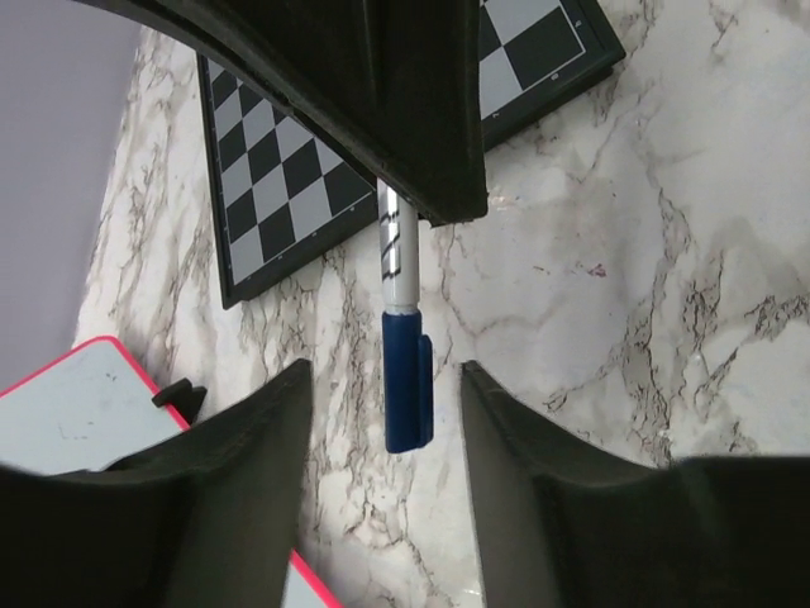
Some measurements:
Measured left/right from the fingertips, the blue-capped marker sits 0.6 cm right.
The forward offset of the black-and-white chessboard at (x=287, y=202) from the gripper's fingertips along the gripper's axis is 21.3 cm.
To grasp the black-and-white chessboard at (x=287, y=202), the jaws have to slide left.
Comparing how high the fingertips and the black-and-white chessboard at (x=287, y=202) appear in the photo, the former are lower.
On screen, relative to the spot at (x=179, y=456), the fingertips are higher.
